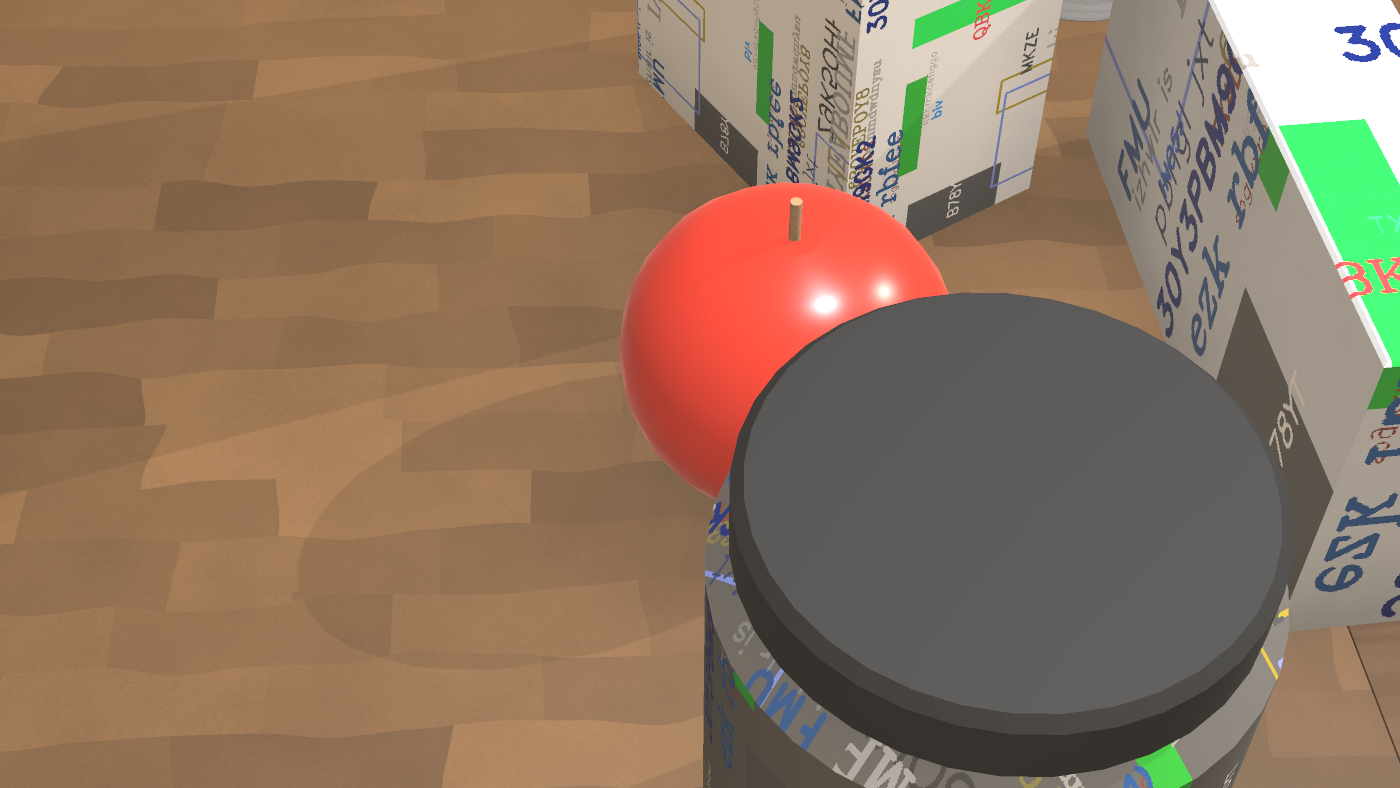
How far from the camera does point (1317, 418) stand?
15.06 inches

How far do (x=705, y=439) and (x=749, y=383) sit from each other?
17mm

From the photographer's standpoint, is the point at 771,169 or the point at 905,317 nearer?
the point at 905,317

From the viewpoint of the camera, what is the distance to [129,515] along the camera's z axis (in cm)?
43.7

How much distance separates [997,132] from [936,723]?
0.255m

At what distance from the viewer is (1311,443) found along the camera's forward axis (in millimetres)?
387

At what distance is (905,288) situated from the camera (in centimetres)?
39.9

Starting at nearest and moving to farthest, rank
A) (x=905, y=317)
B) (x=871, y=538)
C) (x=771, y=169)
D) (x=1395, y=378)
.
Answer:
(x=871, y=538) → (x=905, y=317) → (x=1395, y=378) → (x=771, y=169)

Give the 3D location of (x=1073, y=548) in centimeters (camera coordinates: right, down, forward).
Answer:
(5.3, 2.2, 27.3)

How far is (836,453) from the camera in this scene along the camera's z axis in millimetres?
285

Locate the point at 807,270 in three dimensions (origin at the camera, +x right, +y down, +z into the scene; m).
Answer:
(0.022, -0.025, 0.394)

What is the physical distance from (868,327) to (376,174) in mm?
244

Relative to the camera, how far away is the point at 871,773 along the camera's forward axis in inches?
10.63

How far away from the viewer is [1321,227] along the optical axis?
37.4 centimetres

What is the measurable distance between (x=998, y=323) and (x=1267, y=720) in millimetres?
147

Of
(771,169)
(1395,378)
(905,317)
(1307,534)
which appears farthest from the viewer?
(771,169)

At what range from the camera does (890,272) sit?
0.399 metres

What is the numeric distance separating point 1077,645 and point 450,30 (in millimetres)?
345

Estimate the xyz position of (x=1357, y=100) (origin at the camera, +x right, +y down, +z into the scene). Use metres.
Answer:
(0.137, -0.061, 0.399)

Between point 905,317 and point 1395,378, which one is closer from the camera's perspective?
point 905,317

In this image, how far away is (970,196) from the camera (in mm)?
496

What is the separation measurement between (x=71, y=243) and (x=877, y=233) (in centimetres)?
21.9
